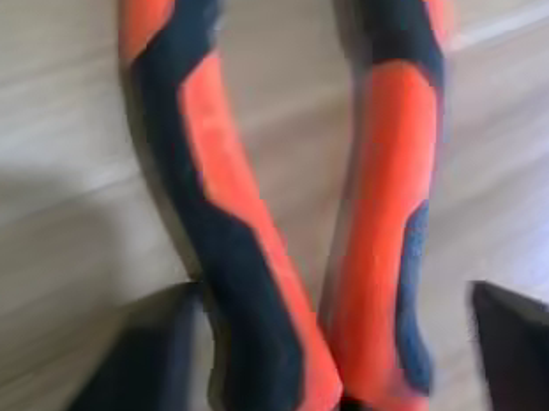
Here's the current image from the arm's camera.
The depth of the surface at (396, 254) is 14 cm.
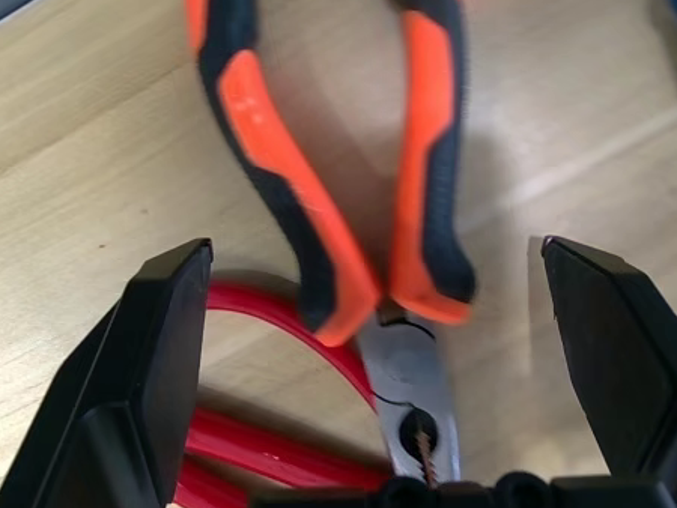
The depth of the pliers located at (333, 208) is 13 cm.
